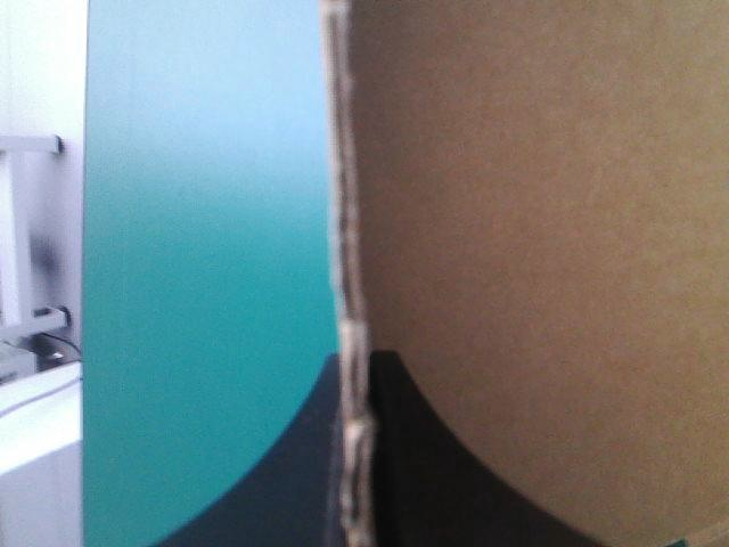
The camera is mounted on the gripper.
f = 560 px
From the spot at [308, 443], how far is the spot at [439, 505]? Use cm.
2.3
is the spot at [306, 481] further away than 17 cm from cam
Nope.
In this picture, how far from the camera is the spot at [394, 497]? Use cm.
6.9
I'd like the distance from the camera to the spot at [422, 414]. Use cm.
9.0
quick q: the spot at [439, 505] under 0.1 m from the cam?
Yep.
